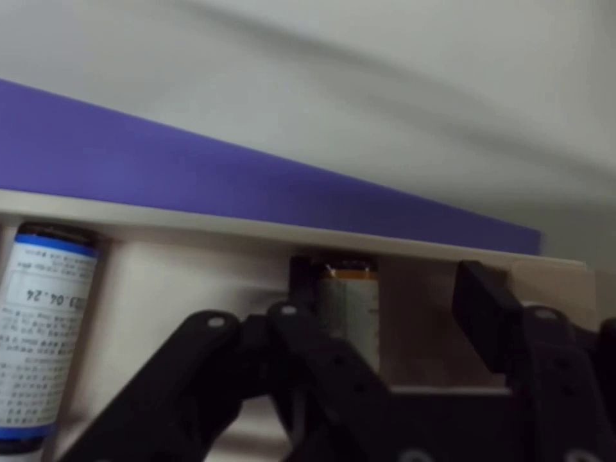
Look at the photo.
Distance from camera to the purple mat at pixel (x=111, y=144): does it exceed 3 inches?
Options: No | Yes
Yes
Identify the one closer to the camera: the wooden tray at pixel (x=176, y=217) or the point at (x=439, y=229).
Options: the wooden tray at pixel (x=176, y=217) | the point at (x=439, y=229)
the wooden tray at pixel (x=176, y=217)
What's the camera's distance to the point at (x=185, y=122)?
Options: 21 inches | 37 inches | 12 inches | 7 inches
7 inches
